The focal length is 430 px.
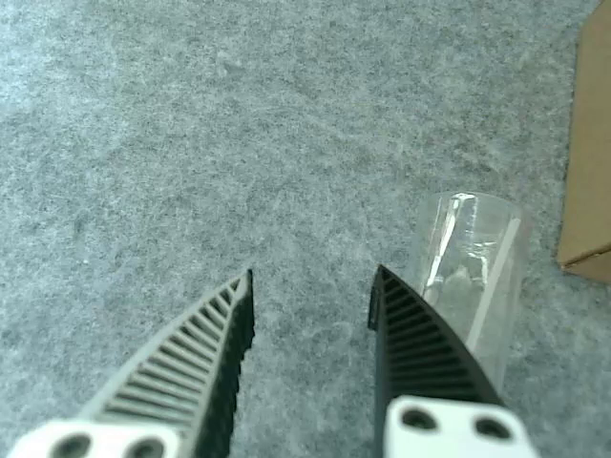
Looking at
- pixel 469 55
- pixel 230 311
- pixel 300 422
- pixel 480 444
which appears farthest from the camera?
pixel 469 55

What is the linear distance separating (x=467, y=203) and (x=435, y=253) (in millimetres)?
28

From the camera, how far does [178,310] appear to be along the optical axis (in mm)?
174

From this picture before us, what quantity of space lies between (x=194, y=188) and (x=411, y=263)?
10.1cm

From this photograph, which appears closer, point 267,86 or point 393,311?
point 393,311

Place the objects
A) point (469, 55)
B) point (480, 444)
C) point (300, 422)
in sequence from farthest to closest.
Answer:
point (469, 55) > point (300, 422) > point (480, 444)

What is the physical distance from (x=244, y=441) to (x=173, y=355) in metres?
0.077

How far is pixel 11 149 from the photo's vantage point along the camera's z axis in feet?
0.644

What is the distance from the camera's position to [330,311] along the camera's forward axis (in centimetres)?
17.6

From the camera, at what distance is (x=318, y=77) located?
0.215 metres

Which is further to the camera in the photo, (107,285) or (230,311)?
(107,285)

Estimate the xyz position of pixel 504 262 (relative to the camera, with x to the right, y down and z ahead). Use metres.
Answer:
(0.085, 0.011, 0.183)

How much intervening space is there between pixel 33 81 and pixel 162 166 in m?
0.081

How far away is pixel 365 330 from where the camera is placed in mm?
173

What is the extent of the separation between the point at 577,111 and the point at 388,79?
9.3cm

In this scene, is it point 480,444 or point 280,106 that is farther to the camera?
point 280,106

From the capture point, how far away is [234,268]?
0.591 feet

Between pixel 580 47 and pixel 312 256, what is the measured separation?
0.184 m

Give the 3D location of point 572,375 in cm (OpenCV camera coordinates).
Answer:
(10.5, 5.4, 16.9)

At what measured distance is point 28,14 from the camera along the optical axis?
225 mm

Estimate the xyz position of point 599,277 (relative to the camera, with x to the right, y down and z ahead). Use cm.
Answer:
(12.1, 1.6, 17.8)

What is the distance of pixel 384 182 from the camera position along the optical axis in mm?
196

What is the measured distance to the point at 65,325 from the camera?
17.1 cm
